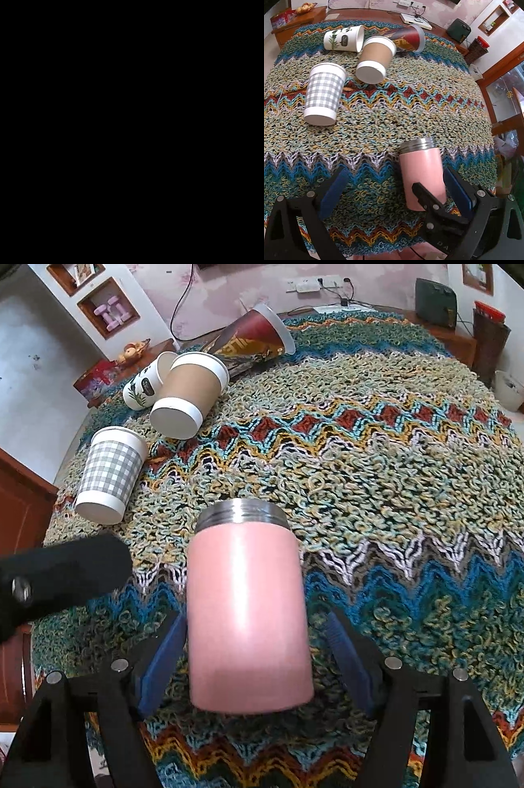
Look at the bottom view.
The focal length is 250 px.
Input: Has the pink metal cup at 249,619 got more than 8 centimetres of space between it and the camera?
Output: yes
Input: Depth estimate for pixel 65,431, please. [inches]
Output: 66.4 inches
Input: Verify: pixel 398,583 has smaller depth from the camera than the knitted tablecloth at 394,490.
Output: yes
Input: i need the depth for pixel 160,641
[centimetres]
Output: 8.3 centimetres
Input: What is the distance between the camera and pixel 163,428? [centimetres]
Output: 22.6 centimetres
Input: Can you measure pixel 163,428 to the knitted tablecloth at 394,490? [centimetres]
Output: 21.9 centimetres
